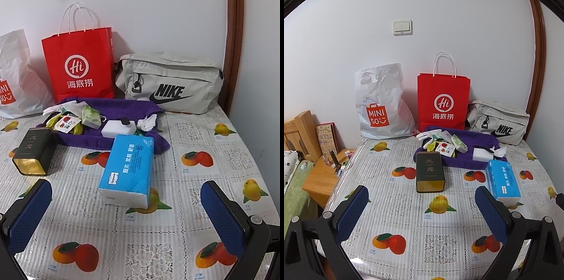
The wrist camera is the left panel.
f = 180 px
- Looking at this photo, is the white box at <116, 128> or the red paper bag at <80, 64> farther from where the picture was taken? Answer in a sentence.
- Ranking the white box at <116, 128> and the red paper bag at <80, 64> by depth, the farther comes out as the red paper bag.
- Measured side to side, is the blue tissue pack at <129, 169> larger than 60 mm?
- yes
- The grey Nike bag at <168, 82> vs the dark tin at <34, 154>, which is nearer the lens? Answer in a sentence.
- Comparing how far the grey Nike bag at <168, 82> and the dark tin at <34, 154> are from the camera, the nearer is the dark tin.
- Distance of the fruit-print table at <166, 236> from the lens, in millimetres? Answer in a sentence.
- The depth of the fruit-print table at <166, 236> is 265 mm.
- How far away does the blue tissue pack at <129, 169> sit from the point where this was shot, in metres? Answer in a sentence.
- The blue tissue pack at <129, 169> sits 0.325 m from the camera.
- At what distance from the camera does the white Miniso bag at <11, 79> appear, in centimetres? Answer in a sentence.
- The camera is separated from the white Miniso bag at <11, 79> by 48.6 cm.
